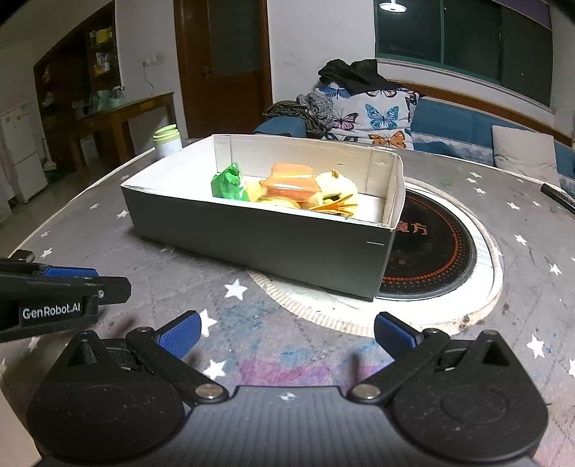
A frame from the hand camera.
Operator: How far away from the viewer does point (166, 159) sit?
[1] 0.2m
[2] 1.2m
[3] 0.6m
[4] 0.3m
Robot: 4
Operator: From where the camera stands, is point (102, 82) or point (89, 161) closer?
[1] point (102, 82)
[2] point (89, 161)
Robot: 1
Operator: how far between point (102, 82) and point (60, 241)
[1] 3.2m
[2] 0.8m
[3] 1.6m
Robot: 1
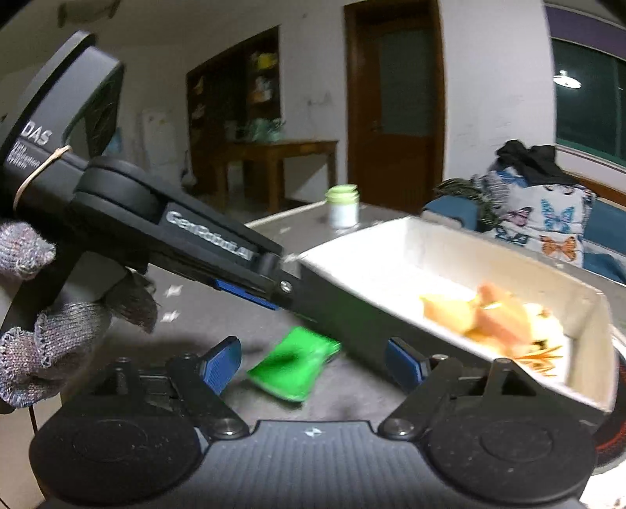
Operator: How far away from the viewer does point (552, 192) sit?
[1] 0.5m
[2] 0.1m
[3] 0.3m
[4] 1.1m
Robot: 4
Operator: From where the camera stands, is point (168, 105) or point (420, 152) closer?
[1] point (168, 105)
[2] point (420, 152)
Robot: 2
Operator: how far between point (552, 192) and point (532, 351)
[1] 1.5m
[2] 3.3m
Robot: 1
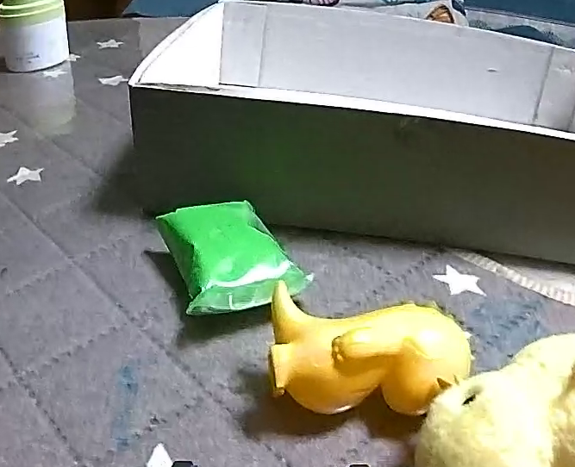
Operator: How far away from the viewer does point (572, 260) sit? Round it.
Robot: 0.3m
Operator: From where the camera stands, is point (136, 200) or point (509, 443) closer?
[1] point (509, 443)
[2] point (136, 200)
Robot: 1
Operator: how far between point (572, 260) and point (366, 194)
[1] 0.5m
[2] 0.1m
[3] 0.2m
Robot: 2
